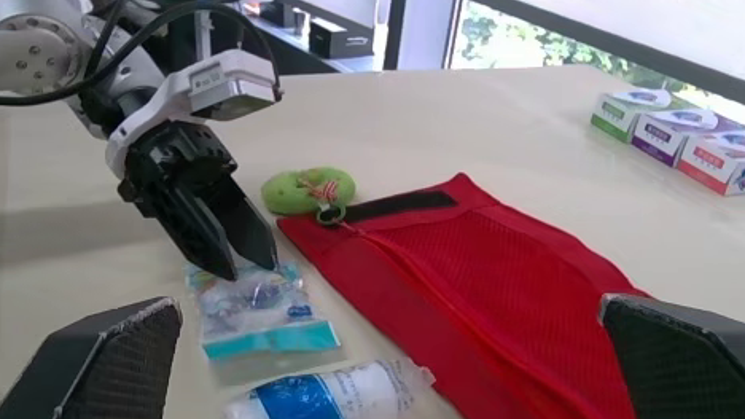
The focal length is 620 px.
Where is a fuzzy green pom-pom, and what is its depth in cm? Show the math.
Position in the image: (308, 188)
Edge pixels: (261, 198), (356, 185)
Span in the image = sqrt((356 - 261)**2 + (198 - 185)**2) = 96 px
True span ~ 7.5 cm
Depth = focal length * true span / span in the image = 620 * 7.5 / 96 = 48.4 cm
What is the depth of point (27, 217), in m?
0.441
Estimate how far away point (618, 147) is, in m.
0.622
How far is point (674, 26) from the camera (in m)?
0.839
